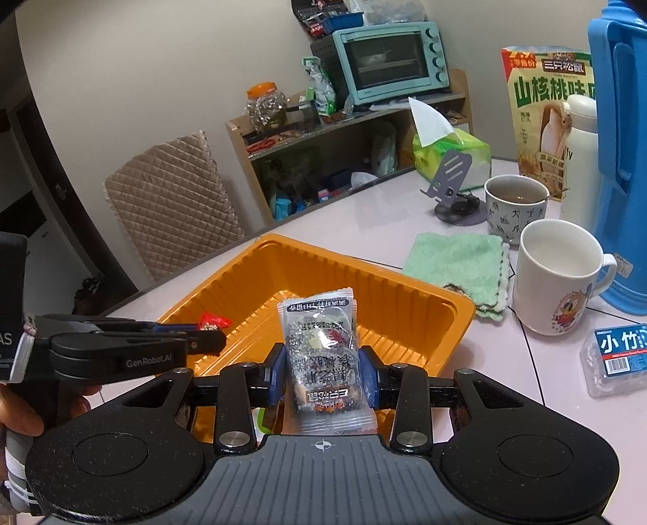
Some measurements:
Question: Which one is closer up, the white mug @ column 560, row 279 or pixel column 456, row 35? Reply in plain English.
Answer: When the white mug @ column 560, row 279 and pixel column 456, row 35 are compared by distance to the camera, the closer is the white mug @ column 560, row 279.

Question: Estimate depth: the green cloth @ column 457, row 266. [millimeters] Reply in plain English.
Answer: Looking through the camera, the green cloth @ column 457, row 266 is about 306 mm away.

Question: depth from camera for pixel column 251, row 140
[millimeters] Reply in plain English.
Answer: In this image, the depth of pixel column 251, row 140 is roughly 944 mm.

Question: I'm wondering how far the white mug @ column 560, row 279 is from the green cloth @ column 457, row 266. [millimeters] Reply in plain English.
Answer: The estimated distance from the white mug @ column 560, row 279 to the green cloth @ column 457, row 266 is 131 mm.

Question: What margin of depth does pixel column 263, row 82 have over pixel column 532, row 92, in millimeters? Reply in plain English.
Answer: Depth-wise, pixel column 263, row 82 exceeds pixel column 532, row 92 by 751 mm.

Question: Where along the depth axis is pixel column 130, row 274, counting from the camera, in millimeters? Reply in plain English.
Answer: Looking through the camera, pixel column 130, row 274 is about 1279 mm away.

